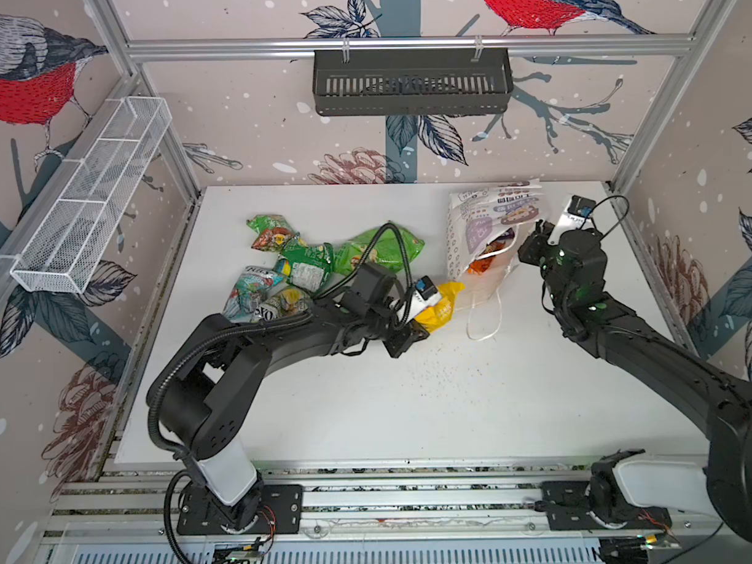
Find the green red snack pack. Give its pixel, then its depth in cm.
(273, 231), 105.6 cm
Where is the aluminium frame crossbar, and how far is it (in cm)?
(136, 48), 93.4 cm
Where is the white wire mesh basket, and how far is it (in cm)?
(58, 258), 70.0 cm
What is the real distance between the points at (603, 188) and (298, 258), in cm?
85.2
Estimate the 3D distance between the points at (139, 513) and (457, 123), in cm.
102.3
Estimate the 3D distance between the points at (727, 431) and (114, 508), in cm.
90.1
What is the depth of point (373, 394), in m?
0.871
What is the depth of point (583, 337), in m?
0.629
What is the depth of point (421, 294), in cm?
78.4
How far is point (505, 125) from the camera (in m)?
1.137
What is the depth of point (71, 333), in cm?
80.5
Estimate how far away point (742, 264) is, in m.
0.823
